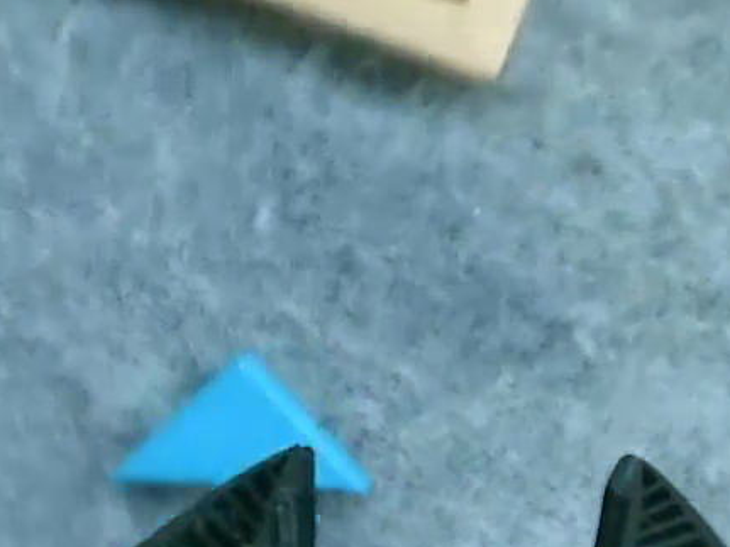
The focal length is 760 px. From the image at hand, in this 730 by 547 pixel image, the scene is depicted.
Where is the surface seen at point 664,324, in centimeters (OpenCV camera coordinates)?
(5.5, 0.9, 13.9)

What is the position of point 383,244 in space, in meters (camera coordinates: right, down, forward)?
(0.003, -0.005, 0.140)

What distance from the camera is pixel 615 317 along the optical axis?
0.458 ft

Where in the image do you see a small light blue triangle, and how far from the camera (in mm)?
[239, 425], 135 mm

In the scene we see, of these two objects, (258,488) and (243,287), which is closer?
(258,488)

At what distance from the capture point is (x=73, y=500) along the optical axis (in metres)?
0.146

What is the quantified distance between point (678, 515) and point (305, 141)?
0.283 ft

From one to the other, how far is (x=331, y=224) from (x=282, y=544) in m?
0.058

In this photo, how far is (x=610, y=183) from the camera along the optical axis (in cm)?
13.8

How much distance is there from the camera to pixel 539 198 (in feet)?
0.455

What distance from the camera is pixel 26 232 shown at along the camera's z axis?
0.142 m

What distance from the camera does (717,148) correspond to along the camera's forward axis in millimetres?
137

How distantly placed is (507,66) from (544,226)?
0.029m

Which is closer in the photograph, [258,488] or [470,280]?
[258,488]

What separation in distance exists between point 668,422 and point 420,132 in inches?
2.77

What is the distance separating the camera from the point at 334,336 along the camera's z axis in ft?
0.464

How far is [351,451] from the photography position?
0.468 feet

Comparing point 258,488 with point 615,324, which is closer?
point 258,488
